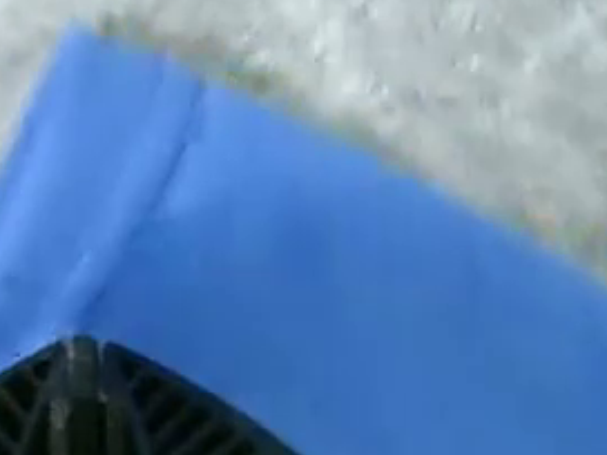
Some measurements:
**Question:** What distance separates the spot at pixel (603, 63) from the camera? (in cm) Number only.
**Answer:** 16.3

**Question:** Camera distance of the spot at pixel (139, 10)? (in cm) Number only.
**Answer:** 15.0

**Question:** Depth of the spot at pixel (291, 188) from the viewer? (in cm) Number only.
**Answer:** 15.7

